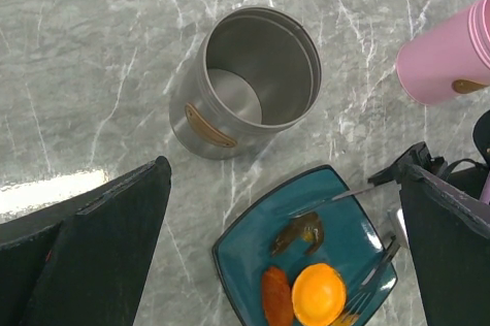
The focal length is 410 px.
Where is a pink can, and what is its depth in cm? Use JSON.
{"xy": [488, 43], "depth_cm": 46.5}
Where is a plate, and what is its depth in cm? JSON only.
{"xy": [353, 249], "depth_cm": 47.9}
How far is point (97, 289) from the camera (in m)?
0.099
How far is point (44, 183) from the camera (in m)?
0.370
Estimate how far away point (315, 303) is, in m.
0.409
